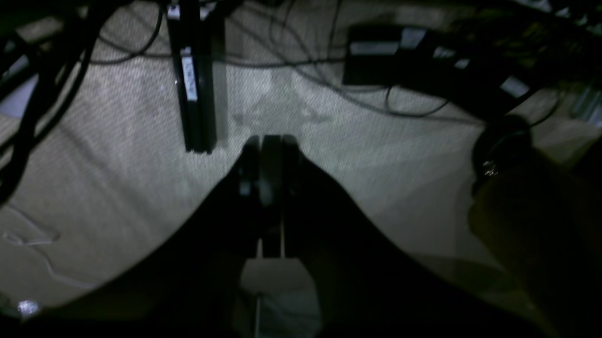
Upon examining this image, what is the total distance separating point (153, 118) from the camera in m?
0.673

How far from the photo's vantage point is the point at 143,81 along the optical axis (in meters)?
0.618

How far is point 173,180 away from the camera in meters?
0.796

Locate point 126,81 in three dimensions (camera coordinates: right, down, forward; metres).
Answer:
(-0.381, -0.192, 0.616)

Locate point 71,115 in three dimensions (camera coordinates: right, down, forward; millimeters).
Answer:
(-543, -128, 664)

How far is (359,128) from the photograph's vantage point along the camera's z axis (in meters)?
0.689

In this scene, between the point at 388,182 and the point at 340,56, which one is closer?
the point at 340,56

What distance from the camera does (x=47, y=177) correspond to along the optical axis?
2.570ft

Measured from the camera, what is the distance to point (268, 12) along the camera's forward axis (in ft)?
1.701

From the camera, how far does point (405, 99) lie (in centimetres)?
64.5

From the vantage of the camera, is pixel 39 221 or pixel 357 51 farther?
pixel 39 221

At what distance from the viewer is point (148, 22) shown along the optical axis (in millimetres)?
546

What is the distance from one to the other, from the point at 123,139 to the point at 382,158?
661mm

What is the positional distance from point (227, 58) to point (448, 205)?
73.4 centimetres

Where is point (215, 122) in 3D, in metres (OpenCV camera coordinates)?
(-0.200, -0.108, 0.670)

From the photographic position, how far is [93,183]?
0.797 metres

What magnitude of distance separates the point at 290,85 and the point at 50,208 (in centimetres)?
84.7

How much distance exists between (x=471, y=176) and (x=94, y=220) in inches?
44.91

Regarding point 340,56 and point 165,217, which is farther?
point 165,217

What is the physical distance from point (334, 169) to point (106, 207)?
702 millimetres

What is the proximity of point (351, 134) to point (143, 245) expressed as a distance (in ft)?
2.664
